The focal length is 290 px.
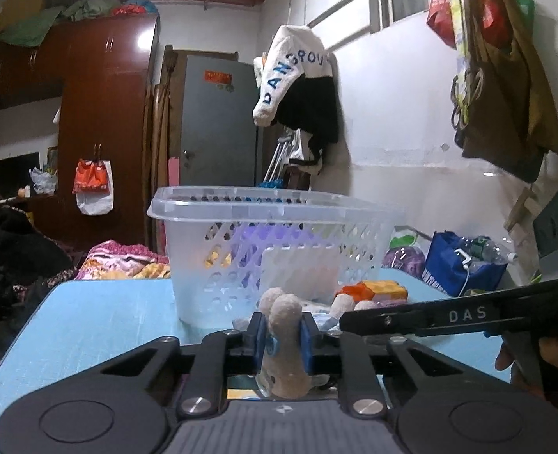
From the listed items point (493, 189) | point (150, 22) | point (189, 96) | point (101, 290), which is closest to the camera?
point (101, 290)

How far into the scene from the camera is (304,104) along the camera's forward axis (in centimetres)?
136.2

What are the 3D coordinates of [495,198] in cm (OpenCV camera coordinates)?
(65.5, -10.2, 70.3)

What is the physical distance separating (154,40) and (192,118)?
88.6 cm

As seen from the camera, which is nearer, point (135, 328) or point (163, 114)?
point (135, 328)

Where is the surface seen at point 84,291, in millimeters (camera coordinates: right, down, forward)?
(-264, 81, 324)

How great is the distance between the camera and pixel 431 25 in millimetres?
635

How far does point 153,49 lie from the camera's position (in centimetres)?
214.4

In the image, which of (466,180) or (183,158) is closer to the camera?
(466,180)

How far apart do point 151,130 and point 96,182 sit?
2.392 ft

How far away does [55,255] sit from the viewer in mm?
1024

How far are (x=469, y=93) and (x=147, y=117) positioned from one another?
7.936 ft

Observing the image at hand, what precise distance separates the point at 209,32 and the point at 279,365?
11.050 feet

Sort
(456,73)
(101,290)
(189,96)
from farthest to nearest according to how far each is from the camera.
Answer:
(189,96) → (456,73) → (101,290)

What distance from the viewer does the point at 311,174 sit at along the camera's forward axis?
1.783 meters

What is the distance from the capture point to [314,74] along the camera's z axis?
1.429 meters

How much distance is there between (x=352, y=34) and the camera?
4.234 feet

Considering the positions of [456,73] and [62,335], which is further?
[456,73]

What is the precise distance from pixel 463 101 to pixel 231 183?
2.477 m

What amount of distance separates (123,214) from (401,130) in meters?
2.126

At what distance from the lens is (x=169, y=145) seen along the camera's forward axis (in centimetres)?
261.9

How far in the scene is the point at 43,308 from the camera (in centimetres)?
25.7

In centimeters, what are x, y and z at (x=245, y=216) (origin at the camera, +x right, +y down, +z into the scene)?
(-2.9, -0.9, 24.7)
